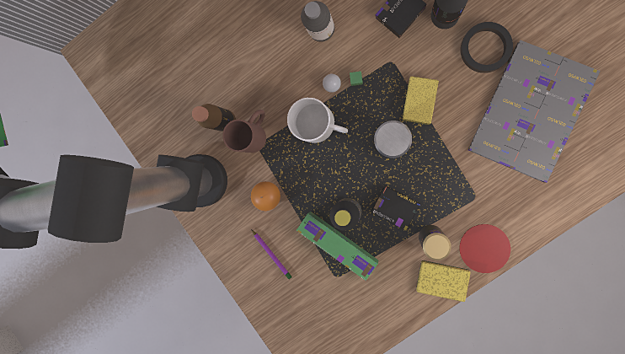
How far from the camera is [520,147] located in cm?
103.1

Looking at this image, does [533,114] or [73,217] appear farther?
[533,114]

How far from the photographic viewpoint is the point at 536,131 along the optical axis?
1.03 metres

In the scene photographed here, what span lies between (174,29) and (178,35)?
18 mm

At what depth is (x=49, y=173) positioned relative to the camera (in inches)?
78.75

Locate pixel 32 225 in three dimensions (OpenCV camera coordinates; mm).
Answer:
(-412, 71, 731)

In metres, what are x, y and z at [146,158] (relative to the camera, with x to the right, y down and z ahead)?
(-0.391, -0.043, 1.176)

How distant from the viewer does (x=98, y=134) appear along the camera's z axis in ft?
6.44

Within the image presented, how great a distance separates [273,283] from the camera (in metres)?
1.14

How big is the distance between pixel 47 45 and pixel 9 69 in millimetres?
1063

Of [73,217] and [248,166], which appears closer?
[73,217]

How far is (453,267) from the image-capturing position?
1063 millimetres

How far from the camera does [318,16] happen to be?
985mm

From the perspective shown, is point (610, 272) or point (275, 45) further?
point (610, 272)

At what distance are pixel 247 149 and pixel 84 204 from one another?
448mm

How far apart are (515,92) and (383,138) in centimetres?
30.1

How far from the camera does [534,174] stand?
3.375 ft
